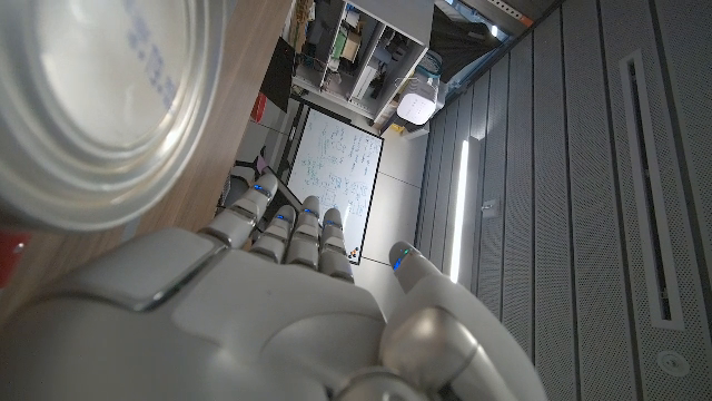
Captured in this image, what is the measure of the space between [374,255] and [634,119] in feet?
6.254

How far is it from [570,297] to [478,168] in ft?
3.614

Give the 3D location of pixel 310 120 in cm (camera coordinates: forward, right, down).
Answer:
(226.2, -37.0, -72.6)

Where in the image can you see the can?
[95, 101]

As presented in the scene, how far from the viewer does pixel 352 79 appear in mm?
2449

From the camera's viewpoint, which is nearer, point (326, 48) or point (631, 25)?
point (631, 25)

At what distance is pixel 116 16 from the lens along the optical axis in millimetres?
40

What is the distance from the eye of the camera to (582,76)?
1442 millimetres

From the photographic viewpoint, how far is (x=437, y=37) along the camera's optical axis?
2.034m

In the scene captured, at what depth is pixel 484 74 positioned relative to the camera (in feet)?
7.577

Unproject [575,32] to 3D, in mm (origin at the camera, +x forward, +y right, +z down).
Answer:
(1557, 1417, -1012)

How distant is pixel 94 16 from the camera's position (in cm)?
3.6

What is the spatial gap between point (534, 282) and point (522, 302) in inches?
5.15

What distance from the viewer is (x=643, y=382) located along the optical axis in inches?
36.52

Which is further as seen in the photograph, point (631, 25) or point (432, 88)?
point (432, 88)

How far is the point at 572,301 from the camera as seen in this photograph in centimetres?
120.2

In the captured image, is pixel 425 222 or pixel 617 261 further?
pixel 425 222

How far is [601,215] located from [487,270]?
2.261 ft
